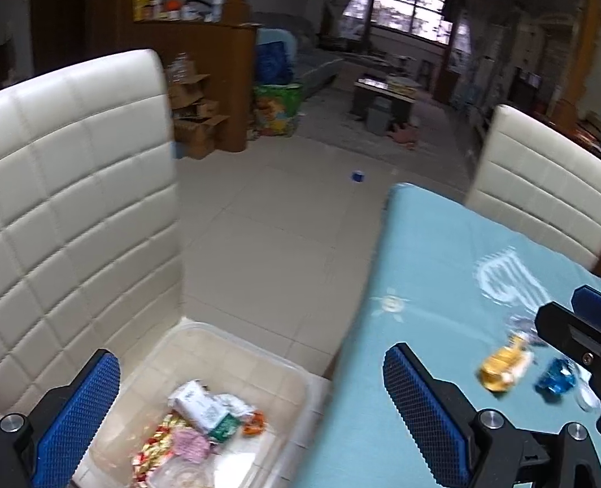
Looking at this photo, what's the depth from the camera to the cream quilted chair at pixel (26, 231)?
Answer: 10.6 in
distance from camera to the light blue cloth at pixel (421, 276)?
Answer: 16.6 in
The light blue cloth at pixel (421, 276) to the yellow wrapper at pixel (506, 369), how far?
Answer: 6.4 in
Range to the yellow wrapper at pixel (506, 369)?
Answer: 11.9 in
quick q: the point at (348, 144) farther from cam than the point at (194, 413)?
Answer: Yes
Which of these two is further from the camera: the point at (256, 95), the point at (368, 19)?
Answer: The point at (368, 19)
